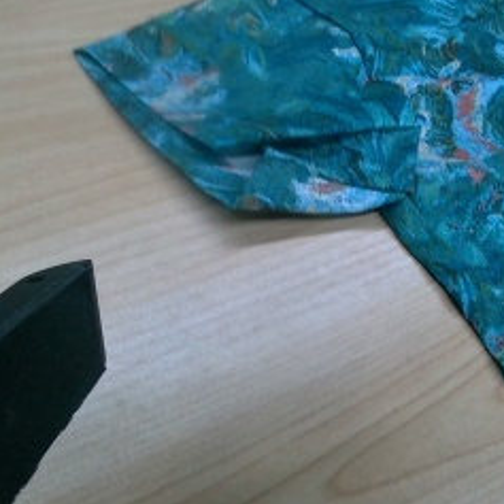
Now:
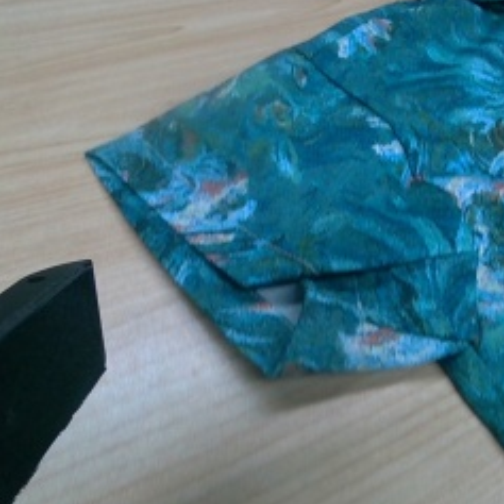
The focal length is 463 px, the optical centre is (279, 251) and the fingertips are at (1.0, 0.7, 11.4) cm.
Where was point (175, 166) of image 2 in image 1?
[155, 63]
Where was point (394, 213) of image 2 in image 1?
[348, 101]
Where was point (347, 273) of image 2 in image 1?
[304, 142]
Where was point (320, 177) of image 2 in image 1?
[284, 75]
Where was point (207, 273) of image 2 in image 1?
[181, 142]
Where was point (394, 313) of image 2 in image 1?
[342, 171]
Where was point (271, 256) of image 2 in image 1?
[236, 126]
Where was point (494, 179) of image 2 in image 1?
[440, 79]
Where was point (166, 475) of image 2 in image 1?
[141, 288]
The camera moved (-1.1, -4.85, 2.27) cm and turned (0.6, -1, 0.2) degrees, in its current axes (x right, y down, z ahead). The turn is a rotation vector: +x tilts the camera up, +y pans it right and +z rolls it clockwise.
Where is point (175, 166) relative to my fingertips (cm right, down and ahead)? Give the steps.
Match in image 1: (155, 63)
Lens distortion: small
Corrected for the turn = (155, 63) rotated by (-0.6, 1, -0.2) degrees = (163, 70)
Shift in y = 70 − 166 = -96 px
Pixels from centre = 70 − 251 = -181 px
Depth = (focal length × move down − pixels from centre × move ahead) ÷ shift = (463 × (-4.85) − (-181) × 2.27) ÷ (-96) = (-2245.55 − (-410.87)) ÷ (-96) = -1834.68 ÷ (-96) = 19.1 cm
Right of the camera = (x − centre x) × depth ÷ focal length = (175 − 279) × 19.1 ÷ 463 = -4.3 cm
Down from the camera = (y − centre y) × depth ÷ focal length = (166 − 251) × 19.1 ÷ 463 = -3.5 cm
Offset = (right, down, depth) − fingertips = (-4.3, -3.5, 19.1) − (1.0, 0.7, 11.4) = (-5.3, -4.2, 7.7) cm
Between the fingers? no
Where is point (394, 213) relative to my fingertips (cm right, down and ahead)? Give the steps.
Match in image 1: (348, 101)
Lens distortion: small
Corrected for the turn = (348, 101) rotated by (-0.6, 1, -0.2) degrees = (356, 106)
Shift in y = 106 − 213 = -107 px
Pixels from centre = 106 − 251 = -145 px
Depth = (focal length × move down − pixels from centre × move ahead) ÷ shift = (463 × (-4.85) − (-145) × 2.27) ÷ (-107) = (-2245.55 − (-329.15)) ÷ (-107) = -1916.4 ÷ (-107) = 17.9 cm
Right of the camera = (x − centre x) × depth ÷ focal length = (394 − 279) × 17.9 ÷ 463 = 4.4 cm
Down from the camera = (y − centre y) × depth ÷ focal length = (213 − 251) × 17.9 ÷ 463 = -1.5 cm
Offset = (right, down, depth) − fingertips = (4.4, -1.5, 17.9) − (1.0, 0.7, 11.4) = (3.4, -2.2, 6.5) cm
Between the fingers? no
